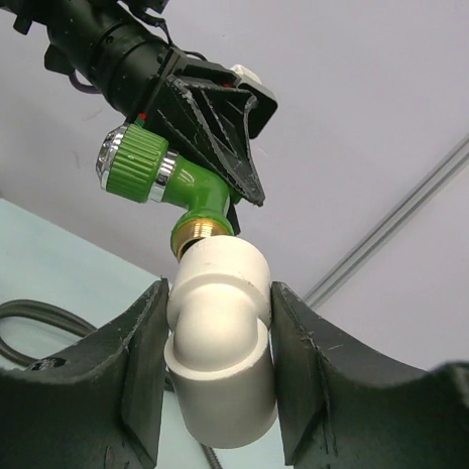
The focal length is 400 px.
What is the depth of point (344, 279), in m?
0.889
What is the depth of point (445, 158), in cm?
77.4
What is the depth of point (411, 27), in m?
0.649
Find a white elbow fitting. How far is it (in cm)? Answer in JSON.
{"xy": [217, 350], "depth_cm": 11.9}
